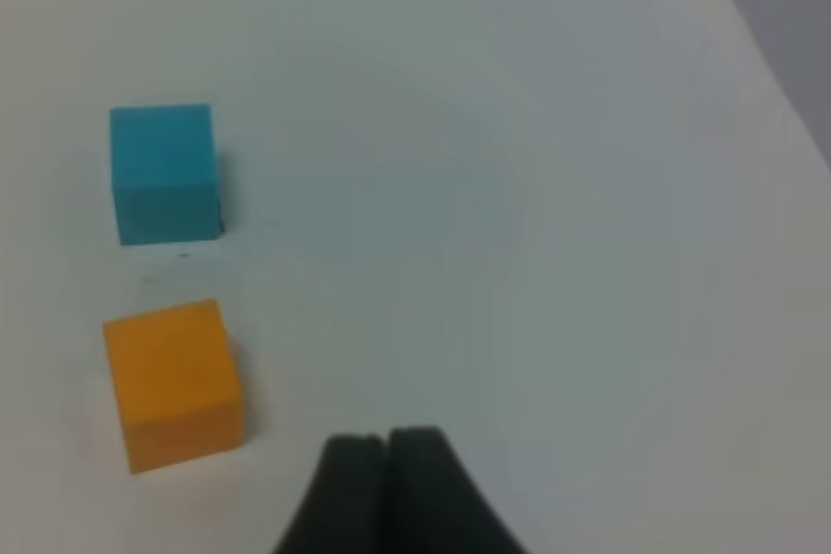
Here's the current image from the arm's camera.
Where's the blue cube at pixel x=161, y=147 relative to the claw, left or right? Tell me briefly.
It's left for the blue cube at pixel x=161, y=147.
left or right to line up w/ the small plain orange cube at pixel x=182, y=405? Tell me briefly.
Easy: left.
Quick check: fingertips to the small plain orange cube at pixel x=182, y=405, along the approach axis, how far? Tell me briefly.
Close to 20.2 centimeters.
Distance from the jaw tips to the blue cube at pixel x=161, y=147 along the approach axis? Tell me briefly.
About 30.1 centimeters.
